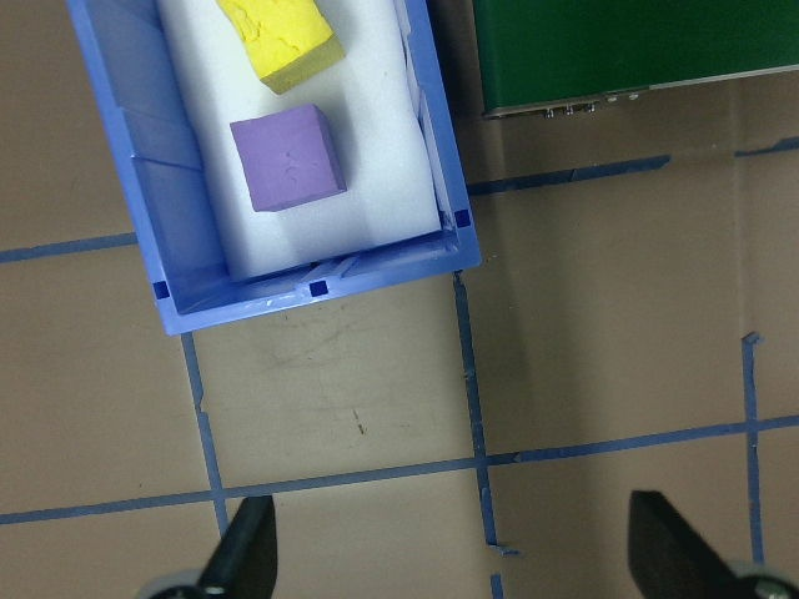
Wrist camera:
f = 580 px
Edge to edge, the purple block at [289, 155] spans six centimetres.
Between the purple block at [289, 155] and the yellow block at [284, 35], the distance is eight centimetres.
